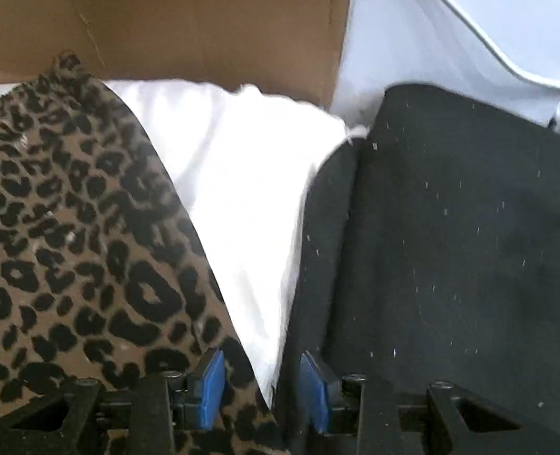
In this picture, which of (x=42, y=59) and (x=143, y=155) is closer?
(x=143, y=155)

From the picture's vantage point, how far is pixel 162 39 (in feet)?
0.94

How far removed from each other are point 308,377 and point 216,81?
0.27 metres

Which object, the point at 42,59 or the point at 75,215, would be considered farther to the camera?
the point at 42,59

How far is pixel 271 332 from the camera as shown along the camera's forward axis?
0.19 meters

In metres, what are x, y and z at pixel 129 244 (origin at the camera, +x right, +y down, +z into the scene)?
(-0.083, 0.008, 0.206)

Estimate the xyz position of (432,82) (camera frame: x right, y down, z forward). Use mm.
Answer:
(118, -116, 276)

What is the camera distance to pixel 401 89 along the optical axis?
0.28 metres

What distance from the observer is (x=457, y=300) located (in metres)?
0.18

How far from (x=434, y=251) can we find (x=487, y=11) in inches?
7.30

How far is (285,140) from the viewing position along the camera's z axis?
0.26 metres

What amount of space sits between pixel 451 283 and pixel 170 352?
14.2 cm

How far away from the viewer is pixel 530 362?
0.16 metres

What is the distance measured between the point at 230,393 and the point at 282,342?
0.04 metres

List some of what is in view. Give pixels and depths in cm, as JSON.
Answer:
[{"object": "black cushion", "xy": [474, 245], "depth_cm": 19.4}]

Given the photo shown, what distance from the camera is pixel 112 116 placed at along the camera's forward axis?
0.850ft

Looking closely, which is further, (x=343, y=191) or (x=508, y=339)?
(x=343, y=191)

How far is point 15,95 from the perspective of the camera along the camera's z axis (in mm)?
283
